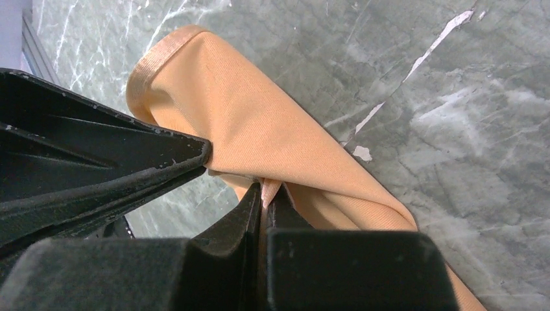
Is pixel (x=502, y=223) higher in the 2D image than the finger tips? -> no
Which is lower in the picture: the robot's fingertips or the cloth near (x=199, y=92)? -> the robot's fingertips
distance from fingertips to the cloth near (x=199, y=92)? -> approximately 61 millimeters
